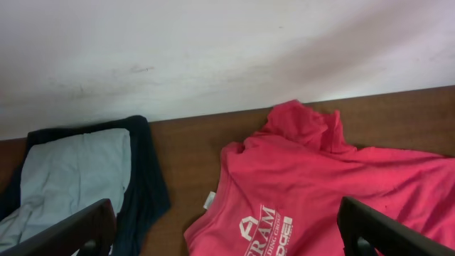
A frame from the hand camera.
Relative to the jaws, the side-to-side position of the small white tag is 0.033 meters left.
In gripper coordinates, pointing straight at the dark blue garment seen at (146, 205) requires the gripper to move down.
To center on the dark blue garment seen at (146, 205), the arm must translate left.
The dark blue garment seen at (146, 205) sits 0.421 meters from the camera.
